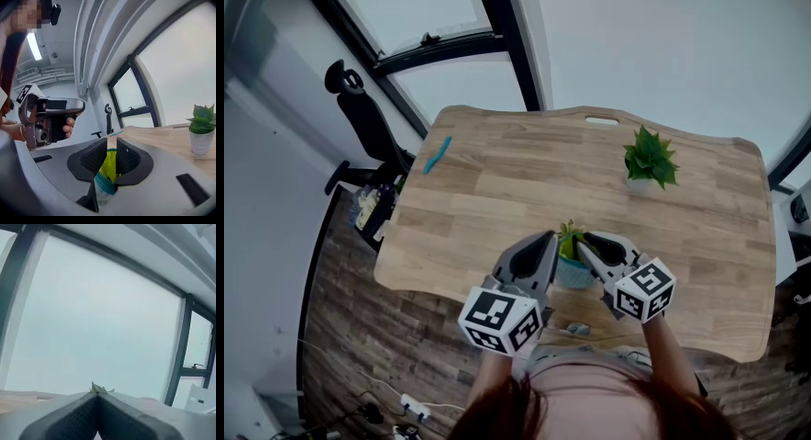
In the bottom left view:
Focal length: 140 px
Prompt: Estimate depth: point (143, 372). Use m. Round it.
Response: 1.30

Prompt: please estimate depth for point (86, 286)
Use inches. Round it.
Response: 40

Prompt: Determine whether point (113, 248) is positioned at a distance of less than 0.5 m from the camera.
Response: no

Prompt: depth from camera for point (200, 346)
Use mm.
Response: 1715

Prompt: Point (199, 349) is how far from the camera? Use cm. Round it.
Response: 169

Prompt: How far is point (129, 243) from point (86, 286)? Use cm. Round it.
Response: 46

